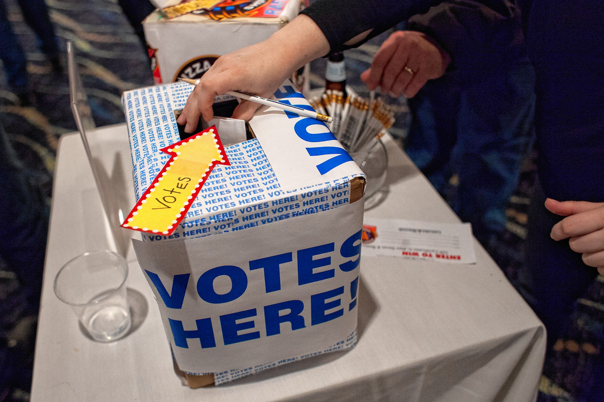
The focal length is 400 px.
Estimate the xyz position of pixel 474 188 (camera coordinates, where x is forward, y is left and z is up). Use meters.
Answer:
(1.45, -0.63, 0.05)

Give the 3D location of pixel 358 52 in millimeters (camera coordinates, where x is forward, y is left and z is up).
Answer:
(2783, -394, 1029)

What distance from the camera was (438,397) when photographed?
0.67 meters

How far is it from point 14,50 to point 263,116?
8.21 feet

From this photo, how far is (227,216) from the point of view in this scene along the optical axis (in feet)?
1.33

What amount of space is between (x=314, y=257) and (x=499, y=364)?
41 centimetres

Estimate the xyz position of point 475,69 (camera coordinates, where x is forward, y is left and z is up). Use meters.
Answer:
(1.07, -0.46, 0.35)

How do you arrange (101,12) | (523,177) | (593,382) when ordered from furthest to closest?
(101,12), (523,177), (593,382)

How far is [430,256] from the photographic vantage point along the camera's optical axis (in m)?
0.76

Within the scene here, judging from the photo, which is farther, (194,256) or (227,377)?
(227,377)

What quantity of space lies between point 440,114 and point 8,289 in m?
1.64

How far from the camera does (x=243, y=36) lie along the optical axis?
80 cm

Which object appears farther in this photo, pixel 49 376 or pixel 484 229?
pixel 484 229

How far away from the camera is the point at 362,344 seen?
2.03ft

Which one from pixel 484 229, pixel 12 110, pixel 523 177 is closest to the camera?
pixel 484 229

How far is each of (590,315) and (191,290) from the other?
1465mm

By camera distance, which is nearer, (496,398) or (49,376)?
(49,376)

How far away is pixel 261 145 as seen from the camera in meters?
0.50

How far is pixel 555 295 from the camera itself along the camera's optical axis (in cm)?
88

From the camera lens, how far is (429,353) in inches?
23.9

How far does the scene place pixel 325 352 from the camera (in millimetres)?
587

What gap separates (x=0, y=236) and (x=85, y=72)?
1836mm

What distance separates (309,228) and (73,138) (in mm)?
920
